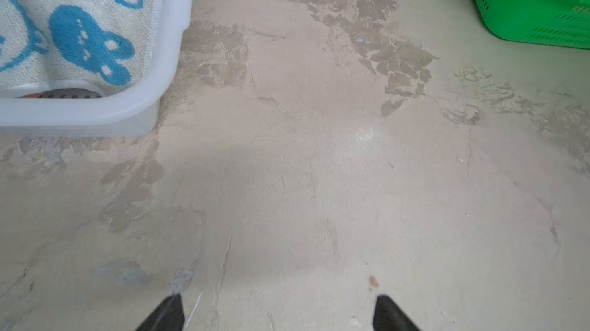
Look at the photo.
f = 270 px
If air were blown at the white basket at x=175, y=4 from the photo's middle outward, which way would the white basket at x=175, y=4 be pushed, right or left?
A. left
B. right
A
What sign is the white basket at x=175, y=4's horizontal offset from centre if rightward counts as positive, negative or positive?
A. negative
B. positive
A
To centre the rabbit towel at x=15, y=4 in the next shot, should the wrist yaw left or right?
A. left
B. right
A
